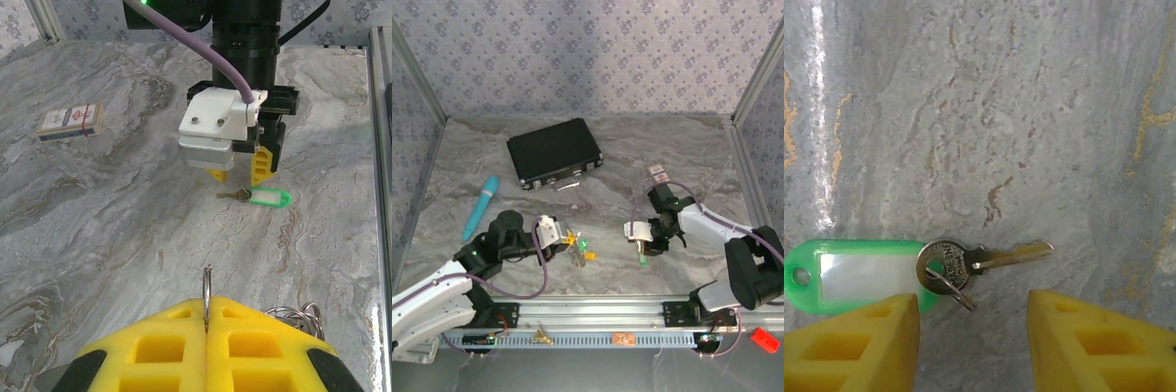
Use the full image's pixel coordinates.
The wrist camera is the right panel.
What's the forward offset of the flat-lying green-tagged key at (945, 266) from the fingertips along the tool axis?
0.5 inches ahead.
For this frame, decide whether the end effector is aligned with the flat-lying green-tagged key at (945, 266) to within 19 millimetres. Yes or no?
yes
